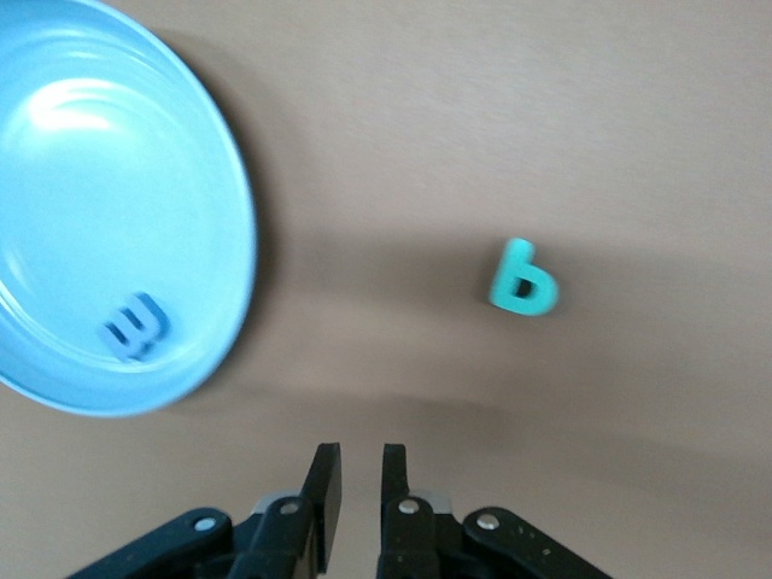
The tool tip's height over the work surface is 7 cm.
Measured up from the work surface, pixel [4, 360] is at 2 cm.
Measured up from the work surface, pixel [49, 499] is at 0 cm.
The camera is 21 cm above the work surface.
